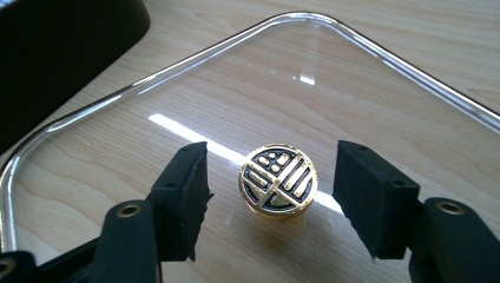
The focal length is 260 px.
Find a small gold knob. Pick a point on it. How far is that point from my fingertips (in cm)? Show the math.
Where the fingertips would meet: pixel (269, 156), depth ≈ 11.2 cm
Small gold knob: pixel (278, 173), depth ≈ 10.9 cm
Ahead = object depth − fingertip depth = 10.9 − 11.2 = -0.3 cm
Right of the fingertips ≈ 0.4 cm
Down from the fingertips ≈ 0.7 cm
Straight-line distance = √(ahead² + right² + down²) = √((-0.3)² + 0.4² + 0.7²) = 0.9 cm
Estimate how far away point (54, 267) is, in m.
0.058
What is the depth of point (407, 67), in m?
0.173
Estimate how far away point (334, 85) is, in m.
0.171
